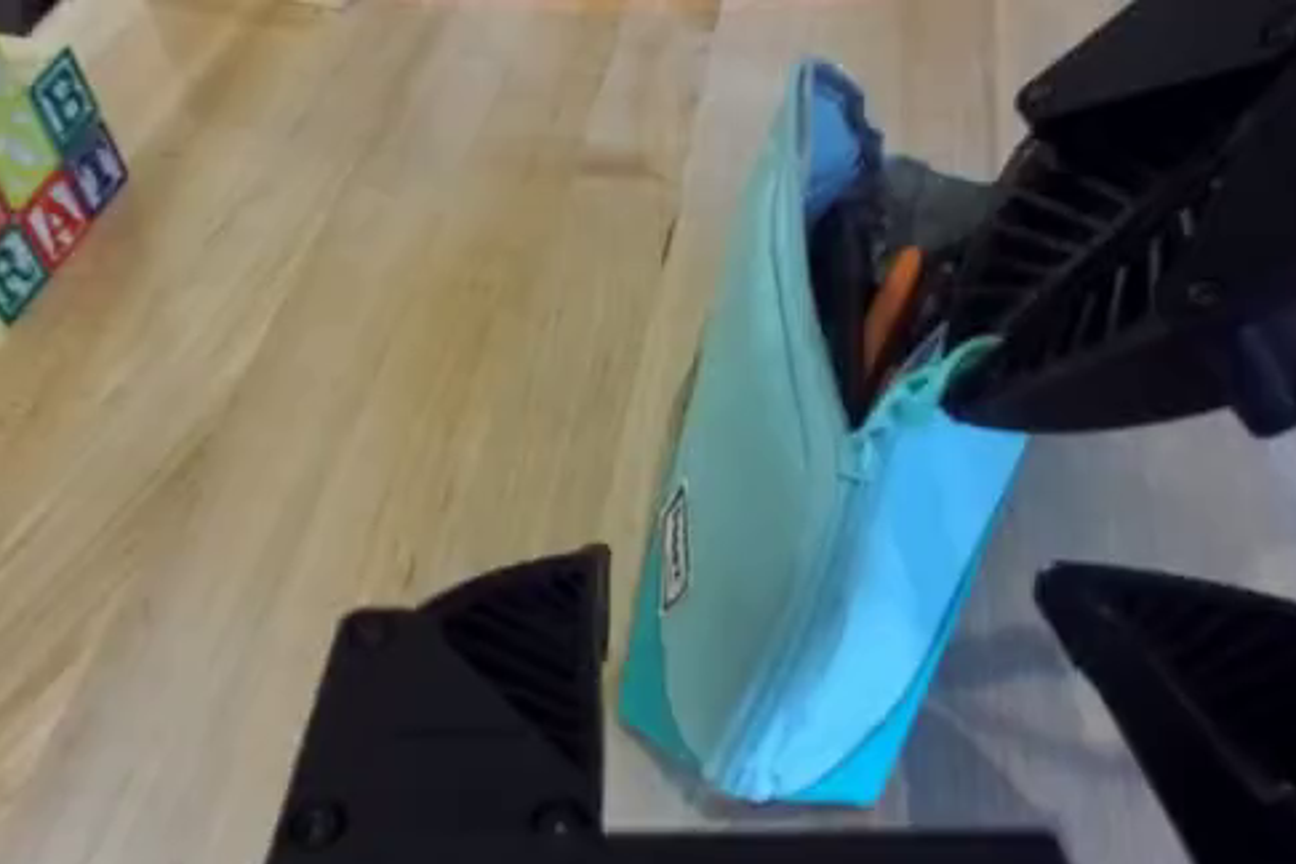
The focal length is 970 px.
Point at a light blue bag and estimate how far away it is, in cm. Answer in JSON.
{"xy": [822, 524], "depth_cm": 21.2}
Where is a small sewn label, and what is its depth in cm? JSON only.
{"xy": [673, 518], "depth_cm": 27.1}
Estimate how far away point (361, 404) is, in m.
0.342
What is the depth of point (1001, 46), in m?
0.476
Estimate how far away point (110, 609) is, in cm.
29.5
